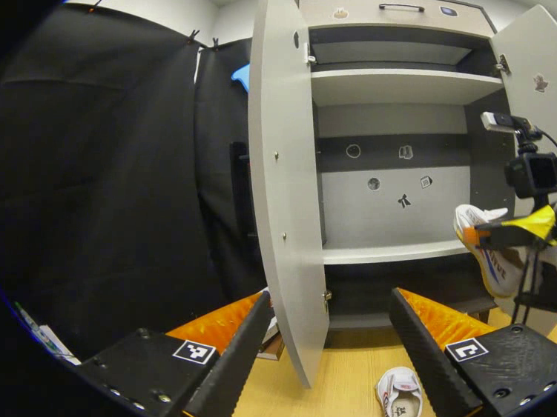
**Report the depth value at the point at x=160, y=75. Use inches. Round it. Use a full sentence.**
From the viewpoint of this photo, the point at x=160, y=75 is 29 inches away.

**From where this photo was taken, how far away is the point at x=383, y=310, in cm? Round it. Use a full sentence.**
The range from the camera to the point at x=383, y=310 is 49 centimeters.

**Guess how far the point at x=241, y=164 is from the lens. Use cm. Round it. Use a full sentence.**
The point at x=241, y=164 is at a depth of 26 centimeters.

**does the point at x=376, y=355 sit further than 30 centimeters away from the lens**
yes

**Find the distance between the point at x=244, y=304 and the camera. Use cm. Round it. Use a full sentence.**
Along the camera's viewing axis, the point at x=244, y=304 is 14 centimeters out.

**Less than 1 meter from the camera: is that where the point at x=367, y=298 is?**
yes

